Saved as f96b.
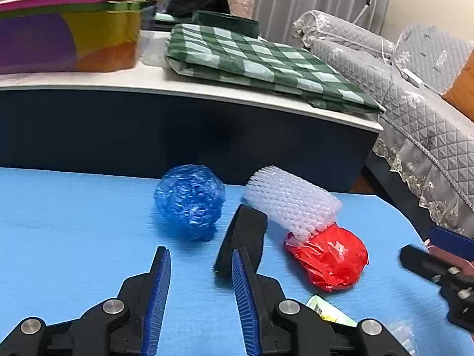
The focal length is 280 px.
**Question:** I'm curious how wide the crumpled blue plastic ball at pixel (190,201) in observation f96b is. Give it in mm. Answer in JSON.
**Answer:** {"estimate_mm": 57}

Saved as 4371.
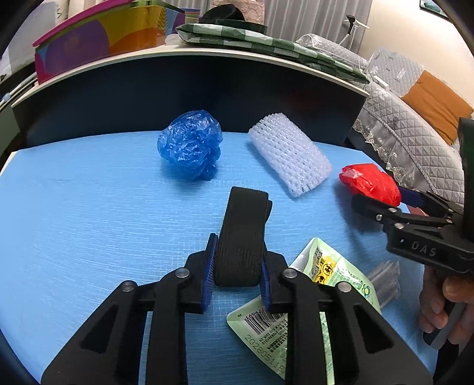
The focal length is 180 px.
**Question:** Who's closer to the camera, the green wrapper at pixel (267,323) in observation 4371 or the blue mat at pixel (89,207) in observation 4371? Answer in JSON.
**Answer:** {"estimate": "green wrapper"}

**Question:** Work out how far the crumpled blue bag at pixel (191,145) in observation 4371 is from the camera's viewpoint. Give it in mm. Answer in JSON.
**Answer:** {"estimate_mm": 135}

